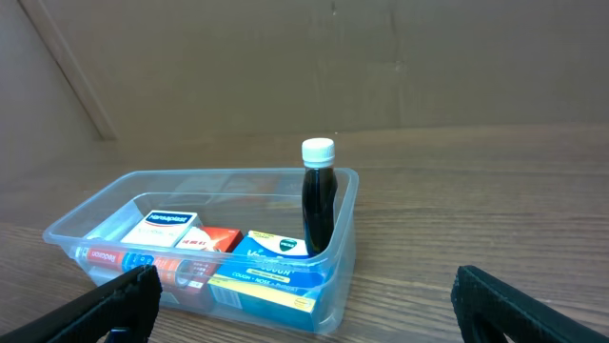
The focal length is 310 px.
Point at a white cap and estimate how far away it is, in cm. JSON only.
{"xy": [318, 147], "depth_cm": 27.7}
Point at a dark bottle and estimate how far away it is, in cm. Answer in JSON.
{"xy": [320, 185], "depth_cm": 28.4}
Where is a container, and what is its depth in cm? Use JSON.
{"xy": [244, 199], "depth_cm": 38.0}
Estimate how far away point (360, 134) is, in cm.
62.0
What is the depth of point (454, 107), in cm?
55.5
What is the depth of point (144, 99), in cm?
79.9
